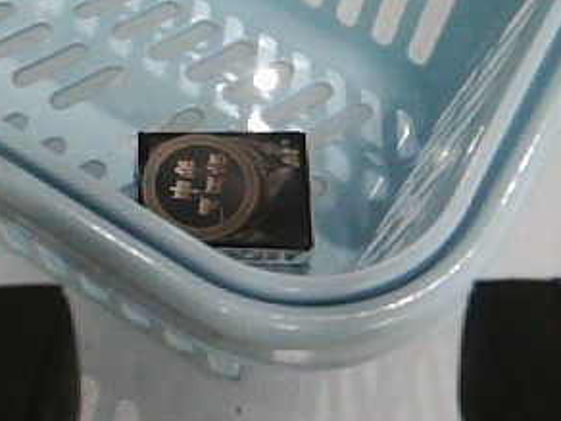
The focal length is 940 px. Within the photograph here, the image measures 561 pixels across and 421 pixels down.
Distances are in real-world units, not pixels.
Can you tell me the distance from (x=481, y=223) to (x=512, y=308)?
0.408 ft

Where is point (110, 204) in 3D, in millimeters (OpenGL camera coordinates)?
(-40, 1, -225)

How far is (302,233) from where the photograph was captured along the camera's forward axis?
385mm

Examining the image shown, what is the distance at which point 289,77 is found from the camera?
0.453m

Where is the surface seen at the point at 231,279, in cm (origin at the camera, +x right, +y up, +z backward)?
(-1.1, -1.6, -21.8)

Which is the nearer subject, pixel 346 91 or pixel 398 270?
pixel 398 270

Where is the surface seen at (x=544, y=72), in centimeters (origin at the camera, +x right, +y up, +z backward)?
(7.0, 3.7, -25.3)

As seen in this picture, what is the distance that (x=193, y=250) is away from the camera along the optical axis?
22.1 cm

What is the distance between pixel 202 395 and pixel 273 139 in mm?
108

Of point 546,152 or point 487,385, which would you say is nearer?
point 487,385

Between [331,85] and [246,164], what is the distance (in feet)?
0.282

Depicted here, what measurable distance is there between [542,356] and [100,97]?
0.360 m

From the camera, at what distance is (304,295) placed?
21.8cm

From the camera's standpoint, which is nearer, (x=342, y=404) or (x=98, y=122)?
(x=342, y=404)

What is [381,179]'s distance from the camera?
436mm

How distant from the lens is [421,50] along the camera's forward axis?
1.412 feet

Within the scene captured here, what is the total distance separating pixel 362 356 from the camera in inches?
8.71

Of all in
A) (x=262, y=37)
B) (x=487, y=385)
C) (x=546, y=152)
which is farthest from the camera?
(x=262, y=37)

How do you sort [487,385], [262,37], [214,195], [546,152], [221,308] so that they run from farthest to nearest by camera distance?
1. [262,37]
2. [214,195]
3. [546,152]
4. [221,308]
5. [487,385]

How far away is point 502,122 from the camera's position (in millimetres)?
244

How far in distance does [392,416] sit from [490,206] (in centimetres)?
18.8

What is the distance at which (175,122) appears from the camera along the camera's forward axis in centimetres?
43.6

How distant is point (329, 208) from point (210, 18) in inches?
4.54
